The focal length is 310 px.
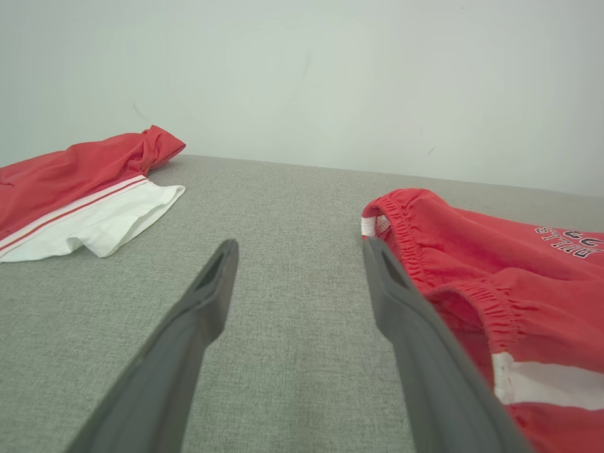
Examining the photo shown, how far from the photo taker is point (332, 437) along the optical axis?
0.156 metres

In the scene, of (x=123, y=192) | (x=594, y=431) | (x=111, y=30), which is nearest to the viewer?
(x=594, y=431)

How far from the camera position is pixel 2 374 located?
164 millimetres

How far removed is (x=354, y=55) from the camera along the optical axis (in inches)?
21.34

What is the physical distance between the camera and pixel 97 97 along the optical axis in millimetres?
574

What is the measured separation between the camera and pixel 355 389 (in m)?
0.176

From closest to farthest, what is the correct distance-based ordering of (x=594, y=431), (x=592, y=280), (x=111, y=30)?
(x=594, y=431)
(x=592, y=280)
(x=111, y=30)

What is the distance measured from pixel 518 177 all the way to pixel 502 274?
0.592 metres

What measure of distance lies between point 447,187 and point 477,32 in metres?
0.301

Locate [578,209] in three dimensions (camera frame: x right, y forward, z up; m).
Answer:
(0.379, 0.411, 0.023)

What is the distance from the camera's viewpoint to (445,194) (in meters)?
0.405

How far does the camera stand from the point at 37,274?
22.8 centimetres

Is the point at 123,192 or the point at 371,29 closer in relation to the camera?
the point at 123,192

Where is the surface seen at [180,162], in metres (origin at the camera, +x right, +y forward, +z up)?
(-0.173, 0.438, 0.092)

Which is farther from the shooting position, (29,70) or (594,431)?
(29,70)

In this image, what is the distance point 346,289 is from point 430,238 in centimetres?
8.2

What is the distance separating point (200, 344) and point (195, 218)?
24.0 cm

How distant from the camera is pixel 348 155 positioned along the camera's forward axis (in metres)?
0.628

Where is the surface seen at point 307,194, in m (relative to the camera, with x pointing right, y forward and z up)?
(0.007, 0.360, 0.037)

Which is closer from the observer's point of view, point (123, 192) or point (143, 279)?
point (143, 279)

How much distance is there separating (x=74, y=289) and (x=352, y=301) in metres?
0.206

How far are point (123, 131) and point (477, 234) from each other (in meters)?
0.643

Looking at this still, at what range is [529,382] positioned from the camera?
0.506ft
